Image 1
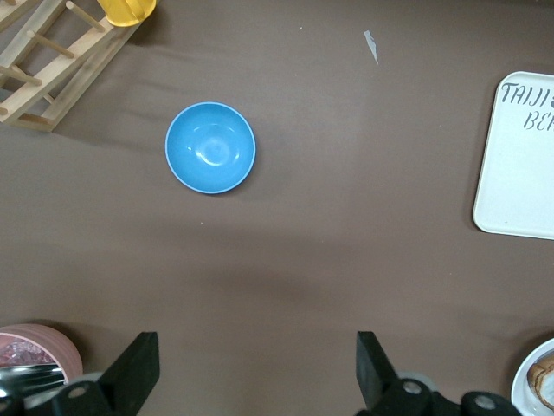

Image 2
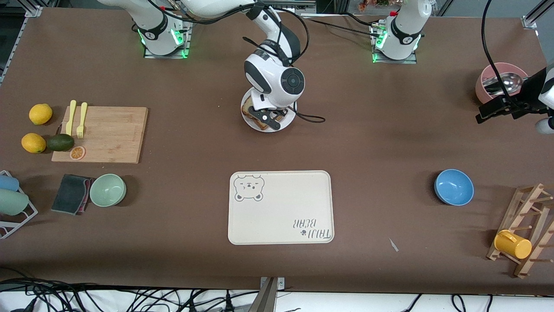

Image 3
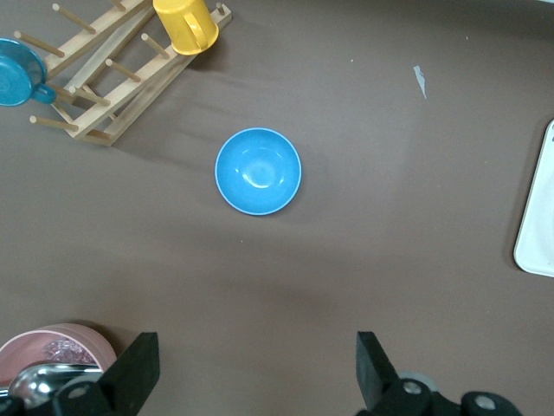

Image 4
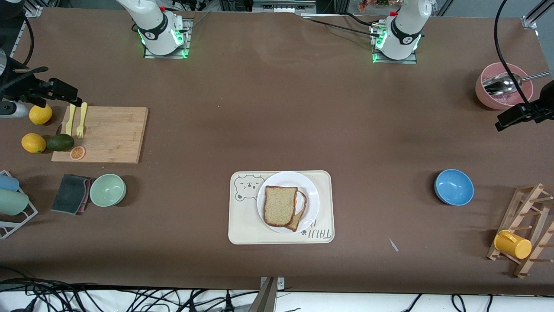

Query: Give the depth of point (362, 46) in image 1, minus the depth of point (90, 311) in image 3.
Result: -0.081 meters
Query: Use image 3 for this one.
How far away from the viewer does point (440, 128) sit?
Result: 0.550 meters
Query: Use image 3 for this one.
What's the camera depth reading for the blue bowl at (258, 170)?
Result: 0.560 meters
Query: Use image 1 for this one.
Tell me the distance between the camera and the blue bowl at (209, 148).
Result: 0.538 meters
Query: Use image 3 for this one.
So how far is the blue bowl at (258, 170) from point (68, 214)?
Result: 0.355 meters
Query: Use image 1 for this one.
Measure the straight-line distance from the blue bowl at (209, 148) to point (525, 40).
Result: 0.539 meters
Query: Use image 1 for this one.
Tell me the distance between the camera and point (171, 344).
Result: 0.595 meters
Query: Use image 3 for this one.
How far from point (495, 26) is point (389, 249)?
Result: 0.394 meters
